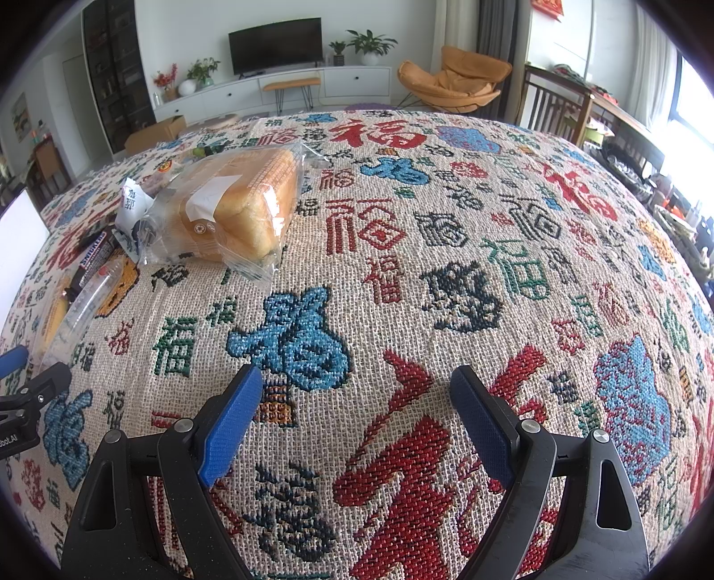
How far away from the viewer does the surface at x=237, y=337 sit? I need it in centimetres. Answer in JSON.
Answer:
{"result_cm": 12.6}
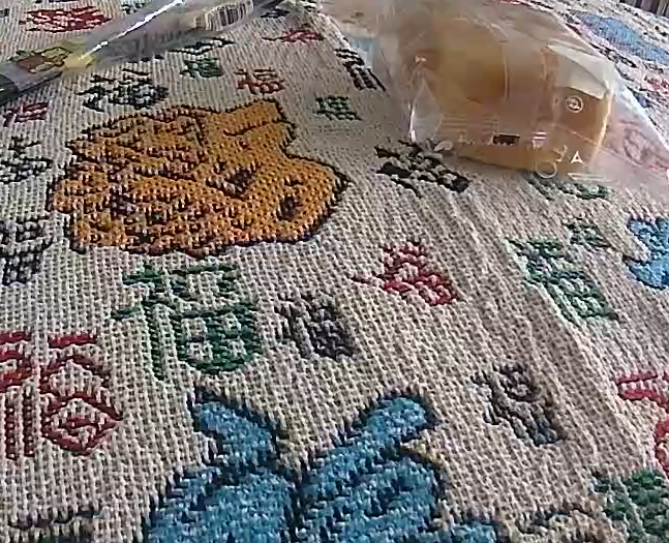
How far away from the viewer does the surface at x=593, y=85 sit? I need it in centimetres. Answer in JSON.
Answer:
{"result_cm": 20.1}
